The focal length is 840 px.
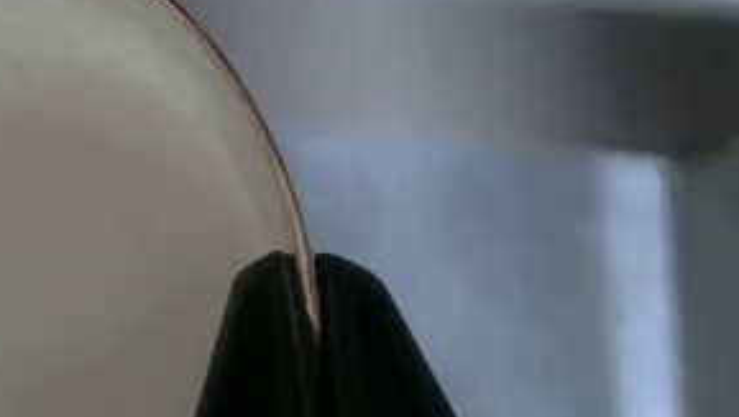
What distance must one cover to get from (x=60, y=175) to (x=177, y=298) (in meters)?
0.035

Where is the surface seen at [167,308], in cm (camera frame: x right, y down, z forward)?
(-3.8, 1.9, 15.5)

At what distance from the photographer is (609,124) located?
536 millimetres

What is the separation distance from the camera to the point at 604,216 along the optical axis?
25.19 inches

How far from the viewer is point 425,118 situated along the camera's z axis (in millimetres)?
526

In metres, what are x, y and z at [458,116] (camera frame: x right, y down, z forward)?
(0.052, -0.054, 0.528)

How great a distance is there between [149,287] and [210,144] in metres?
0.030

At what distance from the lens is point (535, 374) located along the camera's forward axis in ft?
2.093

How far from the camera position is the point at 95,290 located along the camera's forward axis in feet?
0.521

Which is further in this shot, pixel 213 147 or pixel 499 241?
pixel 499 241

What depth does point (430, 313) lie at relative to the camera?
0.633 metres

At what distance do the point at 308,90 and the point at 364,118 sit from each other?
0.040m

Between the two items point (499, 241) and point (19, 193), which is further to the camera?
point (499, 241)

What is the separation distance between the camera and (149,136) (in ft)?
0.509

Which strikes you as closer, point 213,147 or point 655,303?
point 213,147

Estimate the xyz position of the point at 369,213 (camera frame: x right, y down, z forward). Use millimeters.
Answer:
(-2, 4, 629)

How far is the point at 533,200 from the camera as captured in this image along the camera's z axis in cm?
63.7

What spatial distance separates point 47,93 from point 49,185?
1.8cm

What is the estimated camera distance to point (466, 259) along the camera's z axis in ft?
2.075

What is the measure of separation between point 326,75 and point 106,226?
386mm

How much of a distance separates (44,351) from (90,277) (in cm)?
1.8
